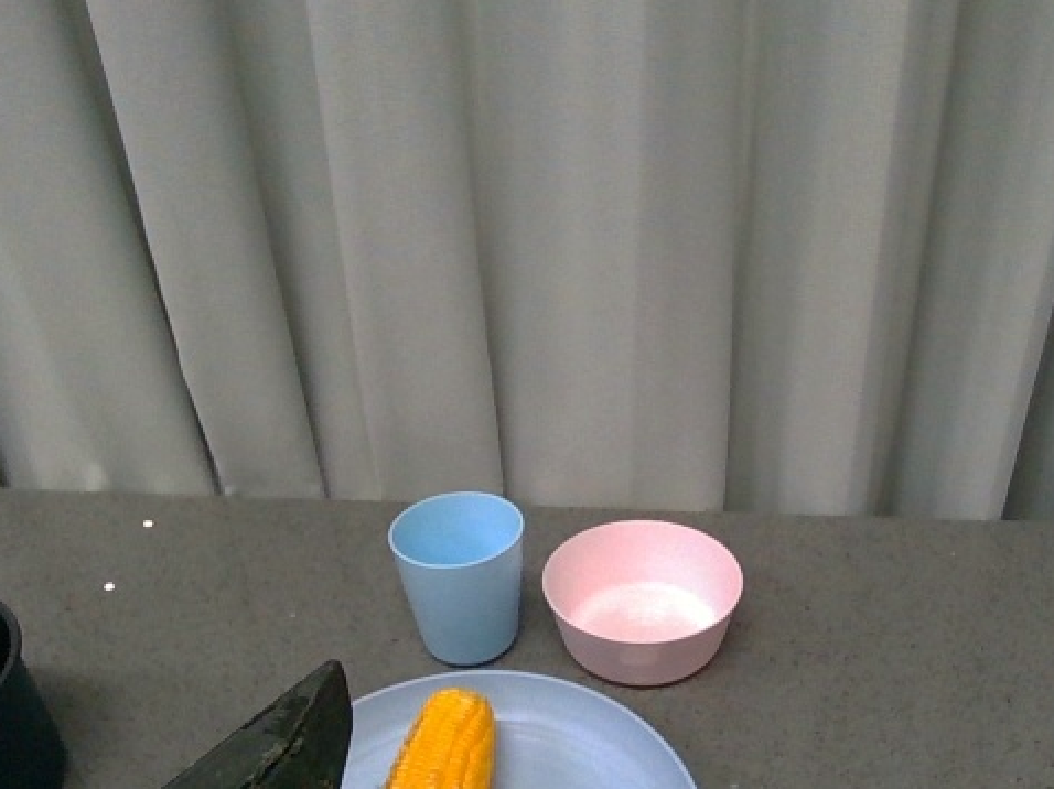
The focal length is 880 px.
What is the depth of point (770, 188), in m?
0.581
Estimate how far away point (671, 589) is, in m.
0.578
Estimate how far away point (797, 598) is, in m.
0.585
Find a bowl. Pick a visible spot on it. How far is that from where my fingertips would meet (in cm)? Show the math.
Where the fingertips would meet: pixel (689, 684), depth: about 10.0 cm
Bowl: pixel (642, 591), depth: about 58.0 cm
Forward = object depth - fingertip depth = 58.0 - 10.0 = 48.0 cm
Right of the fingertips: about 0.6 cm
Down from the fingertips: about 4.7 cm
Straight-line distance = sqrt(forward^2 + right^2 + down^2) = sqrt(48.0^2 + 0.6^2 + 4.7^2) = 48.2 cm
